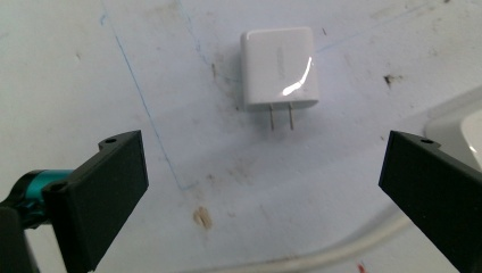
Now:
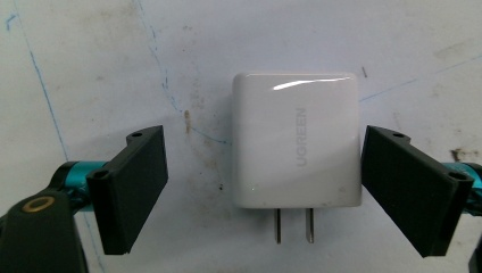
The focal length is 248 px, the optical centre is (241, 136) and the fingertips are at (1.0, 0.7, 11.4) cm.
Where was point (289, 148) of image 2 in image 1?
[274, 69]
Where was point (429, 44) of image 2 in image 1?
[366, 10]
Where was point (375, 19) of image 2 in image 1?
out of view
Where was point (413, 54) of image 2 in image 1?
[355, 17]
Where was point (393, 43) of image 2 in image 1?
[342, 12]
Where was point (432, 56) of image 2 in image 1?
[368, 17]
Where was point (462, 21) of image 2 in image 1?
out of view
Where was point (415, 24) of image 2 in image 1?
out of view
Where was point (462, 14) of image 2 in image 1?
out of view
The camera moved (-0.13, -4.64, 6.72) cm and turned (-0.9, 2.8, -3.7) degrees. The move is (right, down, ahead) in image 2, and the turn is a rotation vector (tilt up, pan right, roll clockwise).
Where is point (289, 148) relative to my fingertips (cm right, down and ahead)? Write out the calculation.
Same point in image 1: (274, 69)
Lens distortion: small
With the camera's turn undone = (274, 69) rotated by (0.9, -2.8, 3.7) degrees = (266, 67)
Shift in y = 67 - 148 = -81 px
Pixels from centre = 67 - 136 = -69 px
Depth = (focal length * move down - pixels from centre * move ahead) / shift = (248 * (-4.64) - (-69) * 6.72) / (-81) = (-1150.72 - (-463.68)) / (-81) = -687.04 / (-81) = 8.5 cm
Right of the camera = (x - centre x) * depth / focal length = (289 - 241) * 8.5 / 248 = 1.6 cm
Down from the camera = (y - centre y) * depth / focal length = (148 - 136) * 8.5 / 248 = 0.4 cm
From the fingertips = (right, down, depth) - fingertips = (1.6, 0.4, 8.5) - (1.0, 0.7, 11.4) = (0.6, -0.3, -2.9) cm
Is that point where the fingertips would close? maybe
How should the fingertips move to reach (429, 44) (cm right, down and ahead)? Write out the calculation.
Same point in image 1: (366, 10)
Lens distortion: small
With the camera's turn undone = (366, 10) rotated by (0.9, -2.8, 3.7) degrees = (360, 16)
Shift in x = 360 - 429 = -69 px
Pixels from centre = 360 - 241 = 119 px
Depth = (focal length * move right - pixels from centre * move ahead) / shift = (248 * (-0.13) - 119 * 6.72) / (-69) = (-32.24 - 799.68) / (-69) = -831.92 / (-69) = 12.1 cm
Right of the camera = (x - centre x) * depth / focal length = (429 - 241) * 12.1 / 248 = 9.2 cm
Down from the camera = (y - centre y) * depth / focal length = (44 - 136) * 12.1 / 248 = -4.5 cm
From the fingertips = (right, down, depth) - fingertips = (9.2, -4.5, 12.1) - (1.0, 0.7, 11.4) = (8.2, -5.2, 0.7) cm
Is that point where the fingertips would close? no
